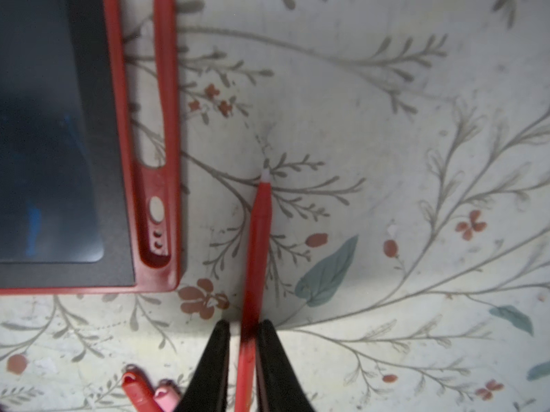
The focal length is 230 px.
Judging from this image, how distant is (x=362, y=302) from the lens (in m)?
0.10

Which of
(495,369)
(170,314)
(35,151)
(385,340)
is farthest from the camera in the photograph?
(495,369)

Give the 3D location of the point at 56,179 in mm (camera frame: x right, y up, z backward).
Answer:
(-66, 7, -62)

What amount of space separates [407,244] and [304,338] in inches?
2.23

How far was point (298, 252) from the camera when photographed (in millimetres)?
90

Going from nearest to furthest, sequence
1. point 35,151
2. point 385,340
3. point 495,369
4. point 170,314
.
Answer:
1. point 35,151
2. point 170,314
3. point 385,340
4. point 495,369

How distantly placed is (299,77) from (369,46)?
2.2 cm

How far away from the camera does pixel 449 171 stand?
3.60 inches

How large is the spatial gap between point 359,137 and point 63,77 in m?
0.09

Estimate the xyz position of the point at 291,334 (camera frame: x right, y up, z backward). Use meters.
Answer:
(0.006, -0.052, -0.103)

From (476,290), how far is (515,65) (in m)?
0.08

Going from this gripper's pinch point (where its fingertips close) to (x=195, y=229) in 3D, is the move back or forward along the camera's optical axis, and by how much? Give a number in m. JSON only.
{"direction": "back", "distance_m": 0.017}

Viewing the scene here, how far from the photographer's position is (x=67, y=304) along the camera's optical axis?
0.255 ft

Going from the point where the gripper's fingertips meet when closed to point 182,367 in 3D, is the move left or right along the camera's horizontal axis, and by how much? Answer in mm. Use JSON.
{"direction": "left", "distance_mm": 29}

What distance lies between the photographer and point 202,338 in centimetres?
9.5

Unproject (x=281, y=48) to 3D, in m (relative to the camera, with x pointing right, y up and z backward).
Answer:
(0.001, 0.042, -0.066)

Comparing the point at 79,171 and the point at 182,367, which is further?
the point at 182,367

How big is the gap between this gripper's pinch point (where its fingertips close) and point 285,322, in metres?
0.02

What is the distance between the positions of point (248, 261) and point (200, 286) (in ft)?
0.07

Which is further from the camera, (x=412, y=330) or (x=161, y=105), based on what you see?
(x=412, y=330)

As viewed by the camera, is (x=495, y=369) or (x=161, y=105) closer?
(x=161, y=105)

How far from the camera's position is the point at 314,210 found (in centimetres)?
8.6

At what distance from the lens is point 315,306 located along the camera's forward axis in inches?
3.95

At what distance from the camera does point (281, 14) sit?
63 millimetres

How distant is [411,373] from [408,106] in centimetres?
12.0

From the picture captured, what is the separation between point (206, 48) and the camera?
0.06 m

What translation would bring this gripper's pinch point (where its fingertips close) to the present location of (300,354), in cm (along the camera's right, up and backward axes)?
(2.3, -1.4, -1.3)
